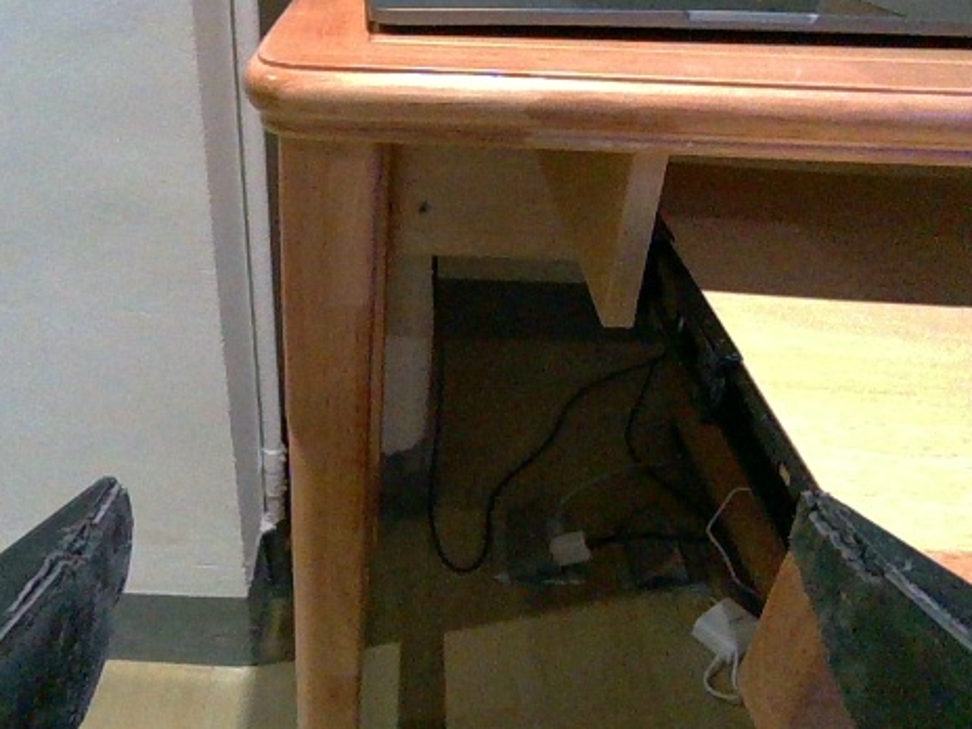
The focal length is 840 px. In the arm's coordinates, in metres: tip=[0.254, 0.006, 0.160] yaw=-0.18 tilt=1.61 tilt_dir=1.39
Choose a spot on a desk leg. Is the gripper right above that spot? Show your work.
Desk leg: pixel (338, 453)
Where the gripper would land: below the picture
Error right in the picture ≈ -0.026 m
Error up in the picture ≈ 0.242 m
Picture right, in the arm's axes = (cos(yaw), sin(yaw)) = (cos(-0.18), sin(-0.18)) = (0.984, -0.179)
Picture up, in the arm's axes = (-sin(yaw), cos(yaw)) = (0.179, 0.984)
Move = error right × picture right + error up × picture up = -0.026 × (0.984, -0.179) + 0.242 × (0.179, 0.984) = (0.018, 0.243) m
Target = tip + move = (0.254, 0.006) + (0.018, 0.243) = (0.272, 0.249) m
Length of the move = √(0.018² + 0.243²) = 0.244 m
Lined up (within 0.02 m)? 0.244 ≥ 0.02, so no
